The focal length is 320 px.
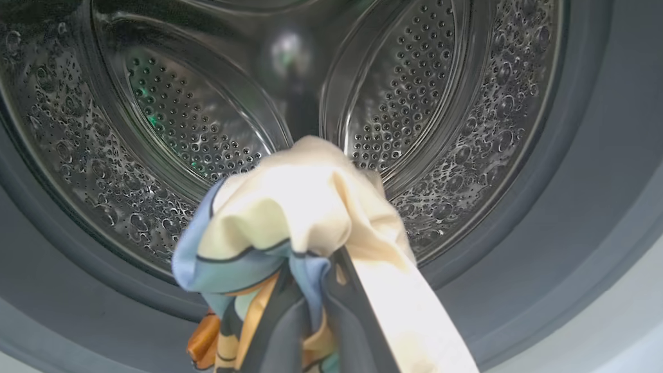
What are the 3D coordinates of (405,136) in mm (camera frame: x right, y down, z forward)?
(100, -68, 446)

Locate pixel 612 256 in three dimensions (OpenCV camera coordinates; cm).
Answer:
(13.1, 3.3, 14.9)

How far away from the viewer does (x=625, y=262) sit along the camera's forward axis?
0.15 m

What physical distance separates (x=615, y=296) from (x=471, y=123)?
264 mm

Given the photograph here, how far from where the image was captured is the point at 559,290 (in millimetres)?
160

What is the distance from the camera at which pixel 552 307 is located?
16.2cm

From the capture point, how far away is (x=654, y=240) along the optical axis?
0.475 ft

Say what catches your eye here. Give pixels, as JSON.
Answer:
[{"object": "glossy dimpled steel drum", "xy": [189, 116]}]

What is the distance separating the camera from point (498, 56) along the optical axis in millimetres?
358

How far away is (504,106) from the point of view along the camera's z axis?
0.34 metres

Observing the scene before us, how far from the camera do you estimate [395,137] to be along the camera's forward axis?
0.45 meters

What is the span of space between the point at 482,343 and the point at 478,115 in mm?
280

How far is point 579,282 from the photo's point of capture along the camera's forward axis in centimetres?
15.5
